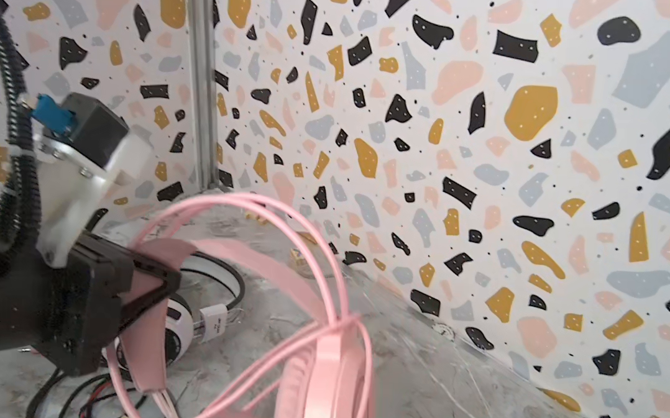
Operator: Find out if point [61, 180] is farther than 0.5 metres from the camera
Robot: No.
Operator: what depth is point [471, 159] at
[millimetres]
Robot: 566 millimetres.
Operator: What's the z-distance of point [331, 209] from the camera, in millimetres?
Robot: 754 millimetres.
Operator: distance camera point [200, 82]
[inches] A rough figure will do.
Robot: 33 inches.
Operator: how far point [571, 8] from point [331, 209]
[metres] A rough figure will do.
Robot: 0.45 metres.
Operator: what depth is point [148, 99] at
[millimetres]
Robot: 784 millimetres.
